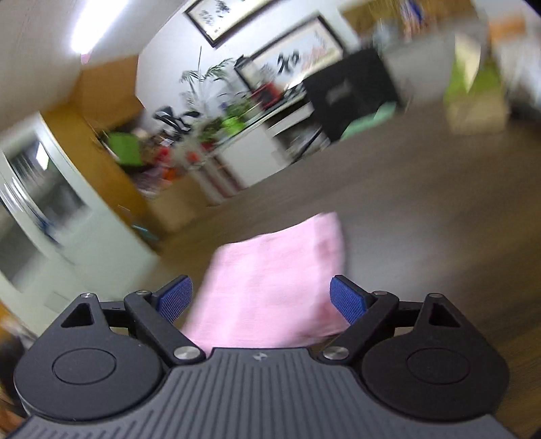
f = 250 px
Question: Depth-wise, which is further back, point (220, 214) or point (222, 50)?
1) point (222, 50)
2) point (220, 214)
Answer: 1

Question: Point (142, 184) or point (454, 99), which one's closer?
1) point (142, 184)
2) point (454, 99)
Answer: 2

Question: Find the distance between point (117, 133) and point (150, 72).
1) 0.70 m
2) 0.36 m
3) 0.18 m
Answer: 1

